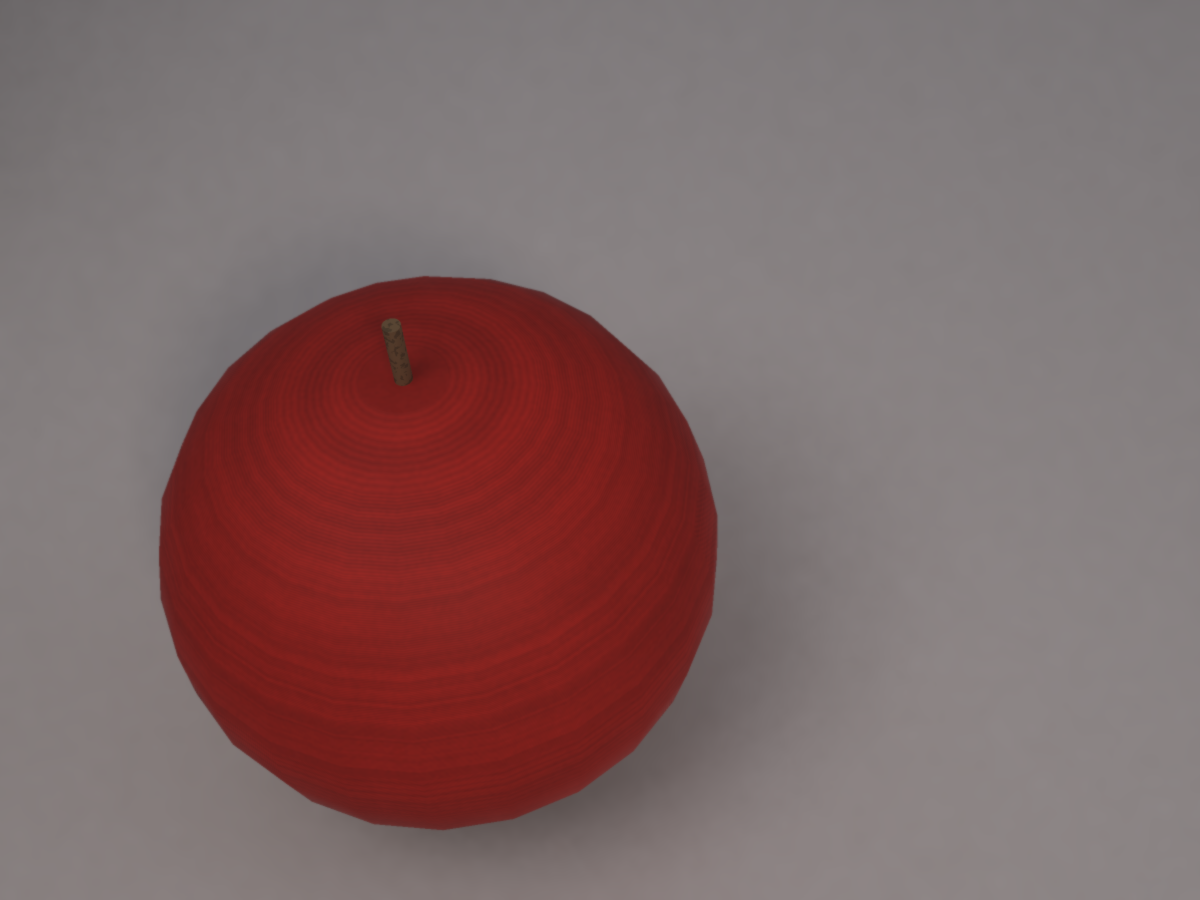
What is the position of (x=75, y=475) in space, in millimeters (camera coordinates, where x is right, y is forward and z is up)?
(-101, 297, -5)

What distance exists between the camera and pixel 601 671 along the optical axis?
203 mm

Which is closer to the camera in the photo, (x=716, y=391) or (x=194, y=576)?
(x=194, y=576)

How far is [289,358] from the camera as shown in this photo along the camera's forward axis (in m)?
0.21

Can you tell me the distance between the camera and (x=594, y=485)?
0.20 metres

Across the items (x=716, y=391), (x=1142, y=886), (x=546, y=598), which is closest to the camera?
(x=546, y=598)

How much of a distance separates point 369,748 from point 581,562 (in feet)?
0.12

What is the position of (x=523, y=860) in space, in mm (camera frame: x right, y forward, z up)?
(-12, 241, -65)

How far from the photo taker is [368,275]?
0.33 metres

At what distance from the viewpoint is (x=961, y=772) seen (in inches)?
9.70

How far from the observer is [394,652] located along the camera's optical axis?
0.19m

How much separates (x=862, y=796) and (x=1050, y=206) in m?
0.15

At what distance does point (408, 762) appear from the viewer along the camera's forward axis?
201 mm

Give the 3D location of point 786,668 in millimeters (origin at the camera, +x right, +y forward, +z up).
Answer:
(32, 260, -37)

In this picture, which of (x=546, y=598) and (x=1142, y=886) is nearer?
(x=546, y=598)

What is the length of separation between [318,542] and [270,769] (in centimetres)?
4.0

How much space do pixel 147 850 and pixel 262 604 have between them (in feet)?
0.24

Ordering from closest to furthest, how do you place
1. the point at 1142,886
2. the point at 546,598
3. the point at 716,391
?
the point at 546,598, the point at 1142,886, the point at 716,391

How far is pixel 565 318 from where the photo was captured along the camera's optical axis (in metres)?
0.22

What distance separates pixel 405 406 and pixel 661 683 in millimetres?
53

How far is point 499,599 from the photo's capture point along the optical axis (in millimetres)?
194

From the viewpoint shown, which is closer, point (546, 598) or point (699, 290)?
point (546, 598)

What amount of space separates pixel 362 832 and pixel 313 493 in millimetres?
74
